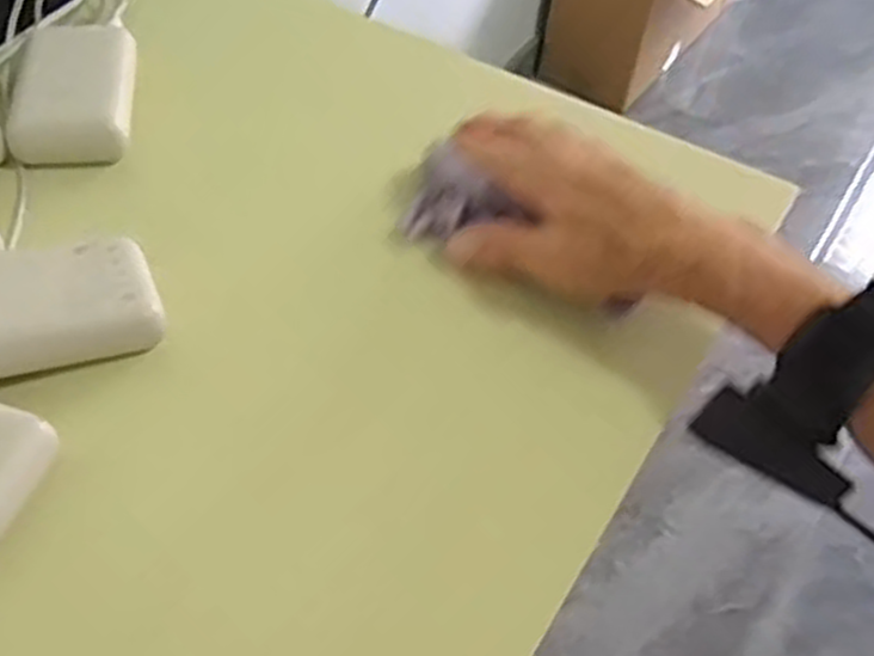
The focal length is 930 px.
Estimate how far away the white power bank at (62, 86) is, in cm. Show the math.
Edges: (70, 25), (70, 166)
Real size ≈ 8.1 cm
Size in the image = 166 − 25 = 141 px
Depth = focal length × real size ÷ size in the image = 930 × 8.1 ÷ 141 = 53.4 cm
